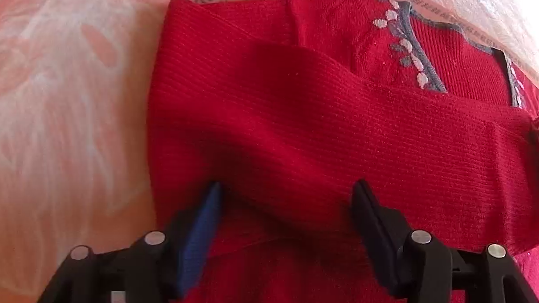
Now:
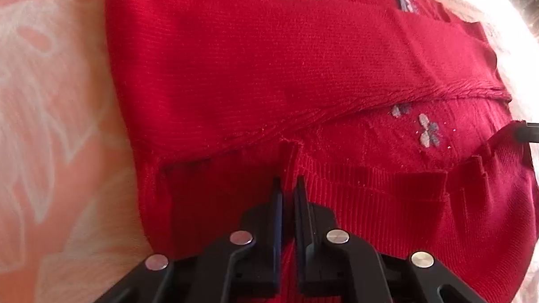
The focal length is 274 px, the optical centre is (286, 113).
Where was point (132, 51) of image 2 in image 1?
[213, 107]
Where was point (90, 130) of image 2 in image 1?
[141, 186]
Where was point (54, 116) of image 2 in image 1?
[102, 154]
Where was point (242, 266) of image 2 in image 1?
on the gripper
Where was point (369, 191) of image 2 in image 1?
out of view
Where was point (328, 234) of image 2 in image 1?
on the gripper
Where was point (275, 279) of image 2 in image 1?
on the gripper
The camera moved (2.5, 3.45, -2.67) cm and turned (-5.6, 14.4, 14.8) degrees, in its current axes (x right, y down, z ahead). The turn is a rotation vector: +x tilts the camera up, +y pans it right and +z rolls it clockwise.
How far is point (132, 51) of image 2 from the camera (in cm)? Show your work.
Match in image 1: (213, 107)
Lens distortion: too large to triangulate
Depth by eye ~ 13.8 cm
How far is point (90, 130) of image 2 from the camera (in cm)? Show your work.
Match in image 1: (141, 186)
Lens distortion: too large to triangulate
Depth by eye ~ 12.3 cm
